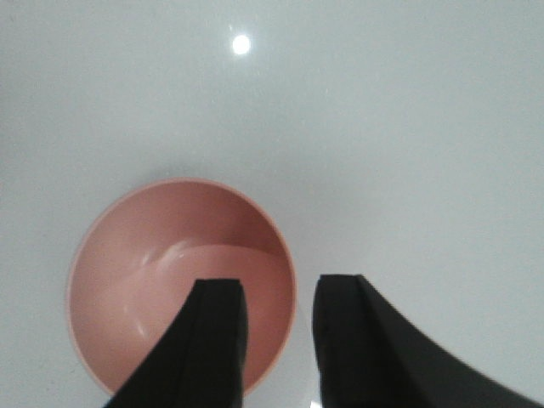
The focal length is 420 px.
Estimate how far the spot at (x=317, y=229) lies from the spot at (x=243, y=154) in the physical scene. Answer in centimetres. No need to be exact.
7 cm
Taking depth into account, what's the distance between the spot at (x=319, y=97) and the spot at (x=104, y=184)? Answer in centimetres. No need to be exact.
17 cm
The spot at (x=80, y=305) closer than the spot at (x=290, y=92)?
Yes
